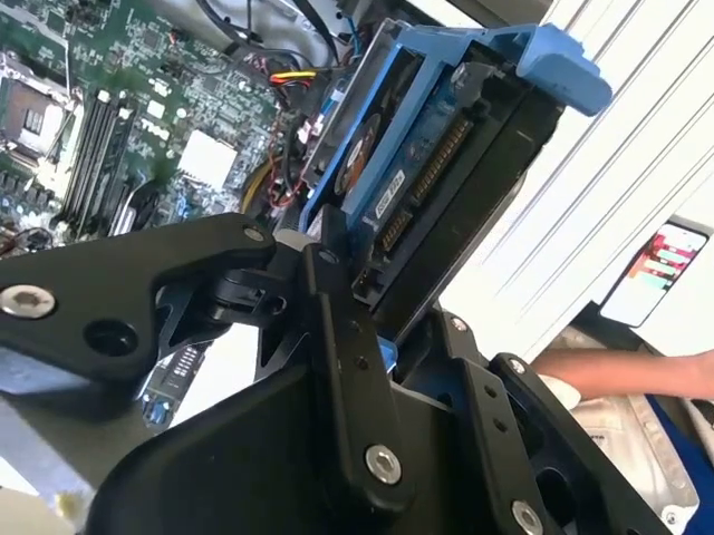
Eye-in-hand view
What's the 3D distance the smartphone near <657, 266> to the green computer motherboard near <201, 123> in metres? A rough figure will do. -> Measured point to point, the smartphone near <657, 266> and the green computer motherboard near <201, 123> are 0.61 m apart.
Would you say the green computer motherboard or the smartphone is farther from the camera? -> As for the green computer motherboard and the smartphone, the farther away is the smartphone.
